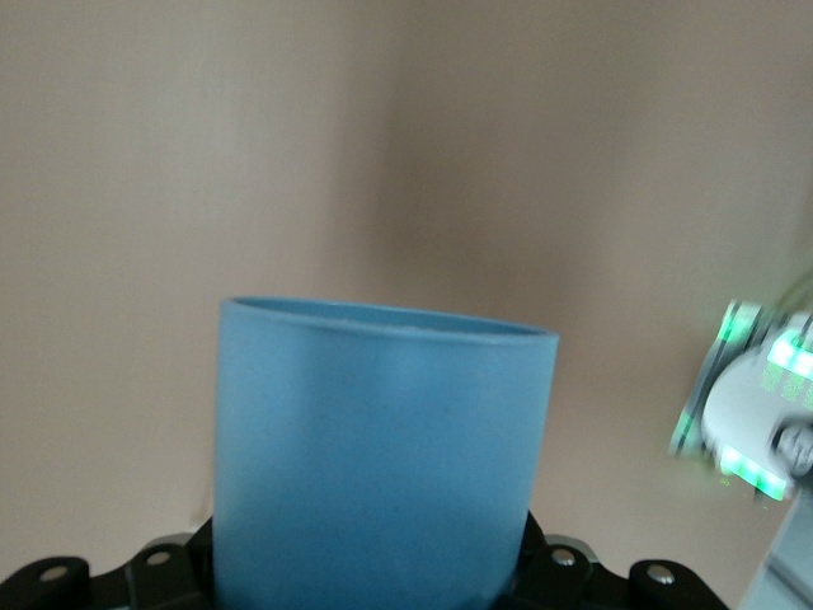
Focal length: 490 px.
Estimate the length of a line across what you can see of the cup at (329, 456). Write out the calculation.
True size ≈ 6.9 cm
Edge pixels: (214, 452), (537, 464)
Size in pixels = sqrt((537 - 214)^2 + (464 - 452)^2) = 323 px
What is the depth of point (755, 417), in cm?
55.0
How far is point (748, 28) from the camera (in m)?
0.46
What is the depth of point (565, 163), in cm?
46.6
